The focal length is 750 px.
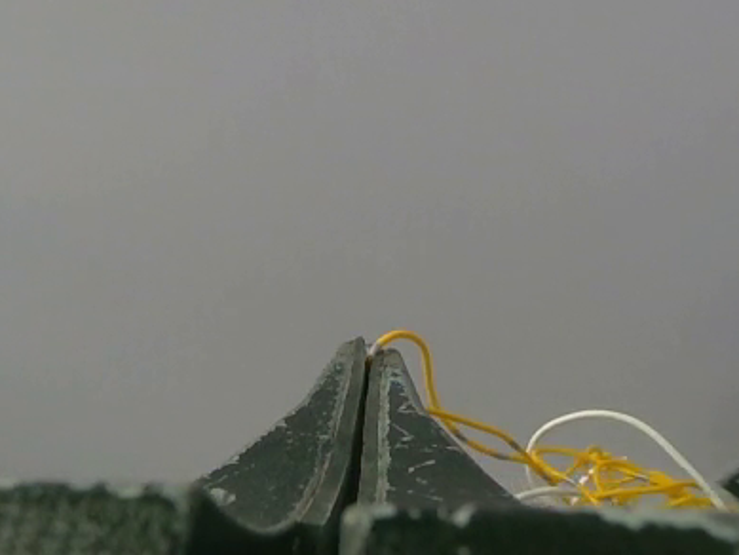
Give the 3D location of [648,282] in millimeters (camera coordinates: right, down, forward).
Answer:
(284, 5, 742)

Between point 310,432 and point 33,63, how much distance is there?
57.3cm

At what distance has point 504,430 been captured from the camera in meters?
0.738

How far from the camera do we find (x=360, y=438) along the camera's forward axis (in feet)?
0.321

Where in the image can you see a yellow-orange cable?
(454,419)

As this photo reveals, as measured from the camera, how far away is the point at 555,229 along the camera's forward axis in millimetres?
707

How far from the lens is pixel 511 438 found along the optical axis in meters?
0.728

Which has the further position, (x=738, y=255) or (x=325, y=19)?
(x=738, y=255)

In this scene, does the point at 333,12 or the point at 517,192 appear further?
the point at 517,192

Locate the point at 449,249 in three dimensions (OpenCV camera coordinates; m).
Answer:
(0.074, -0.026, 0.687)

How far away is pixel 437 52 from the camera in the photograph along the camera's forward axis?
64.5 cm

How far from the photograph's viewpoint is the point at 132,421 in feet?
2.234

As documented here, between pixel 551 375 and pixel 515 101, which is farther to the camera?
pixel 551 375

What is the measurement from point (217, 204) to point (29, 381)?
221 millimetres

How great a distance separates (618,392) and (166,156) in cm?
49.7

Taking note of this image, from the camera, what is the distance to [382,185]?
2.166ft

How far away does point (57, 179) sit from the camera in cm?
60.4

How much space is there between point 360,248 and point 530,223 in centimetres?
16.6
